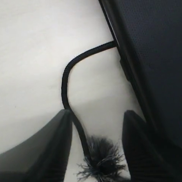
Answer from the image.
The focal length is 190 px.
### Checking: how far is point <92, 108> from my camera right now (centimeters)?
Roughly 22.9 cm

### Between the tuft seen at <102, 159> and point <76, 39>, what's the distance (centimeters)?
Roughly 14.9 cm

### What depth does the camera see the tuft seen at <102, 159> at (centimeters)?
Roughly 23.5 cm

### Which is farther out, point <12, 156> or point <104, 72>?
Point <104, 72>

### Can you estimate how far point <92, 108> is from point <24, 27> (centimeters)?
Roughly 12.5 cm

